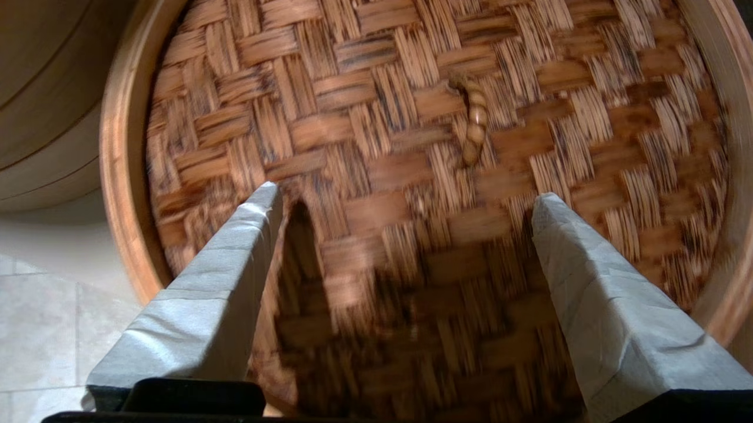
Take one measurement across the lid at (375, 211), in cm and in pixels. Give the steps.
Actual size ≈ 23.5 cm
Endpoints: (153, 211), (728, 211)
Size in pixels = 728 - 153 = 575 px
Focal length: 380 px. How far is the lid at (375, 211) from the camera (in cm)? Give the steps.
Distance = focal length · actual size / size in pixels = 380 · 23.5 / 575 = 15.5 cm
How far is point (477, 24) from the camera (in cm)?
15.8
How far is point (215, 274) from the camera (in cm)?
9.7
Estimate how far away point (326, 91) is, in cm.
15.7
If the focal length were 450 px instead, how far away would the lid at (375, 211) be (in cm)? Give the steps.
Distance = focal length · actual size / size in pixels = 450 · 23.5 / 575 = 18.4 cm
